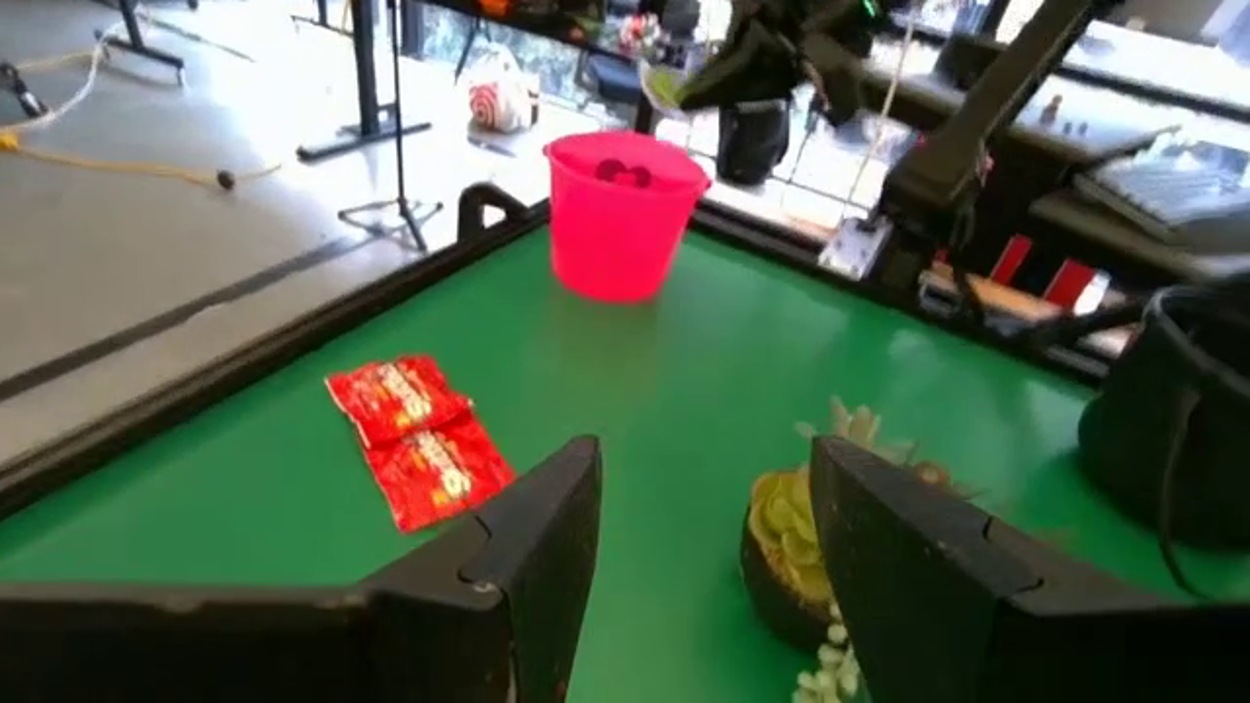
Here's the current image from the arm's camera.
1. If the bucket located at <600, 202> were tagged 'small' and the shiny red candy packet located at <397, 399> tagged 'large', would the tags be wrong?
Yes.
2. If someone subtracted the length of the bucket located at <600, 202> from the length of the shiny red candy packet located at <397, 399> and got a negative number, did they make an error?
No.
